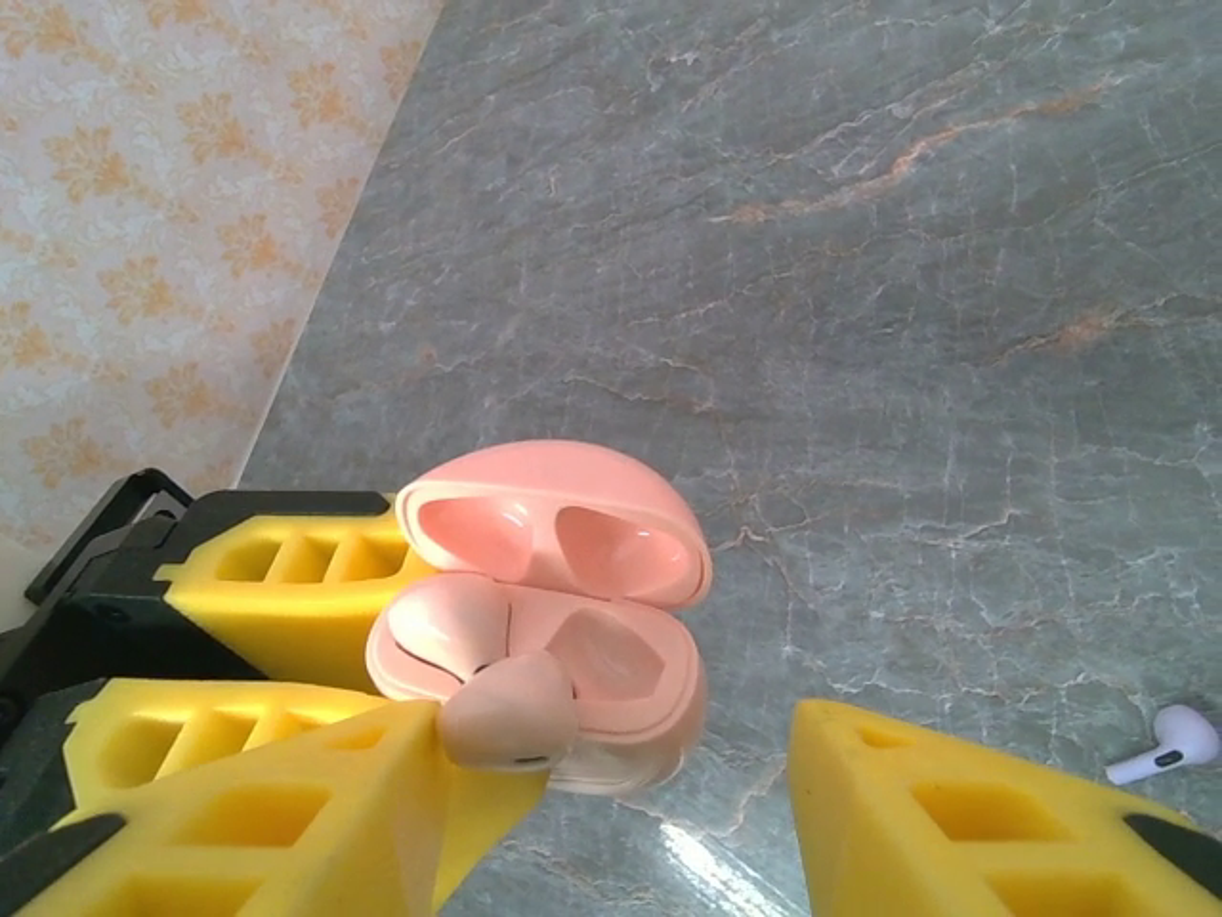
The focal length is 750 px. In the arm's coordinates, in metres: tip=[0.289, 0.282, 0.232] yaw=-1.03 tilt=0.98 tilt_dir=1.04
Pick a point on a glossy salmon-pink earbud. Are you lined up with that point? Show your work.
Glossy salmon-pink earbud: at (451, 619)
Going straight down, the gripper lands at: (631, 733)
Offset right in the image ~ -0.020 m
Offset up in the image ~ 0.014 m
Image right, in the arm's axes = (cos(yaw), sin(yaw)) = (cos(-1.03), sin(-1.03)) = (0.515, -0.857)
Image up, in the arm's axes = (-sin(yaw), cos(yaw)) = (0.857, 0.515)
Move = offset right * image right + offset up * image up = -0.020 * (0.515, -0.857) + 0.014 * (0.857, 0.515) = (0.002, 0.024) m
Goal = tip + move = (0.289, 0.282) + (0.002, 0.024) = (0.291, 0.306) m
Distance to move = sqrt(0.002**2 + 0.024**2) = 0.024 m
Lined up (within 0.02 m)? 0.024 >= 0.02, so no
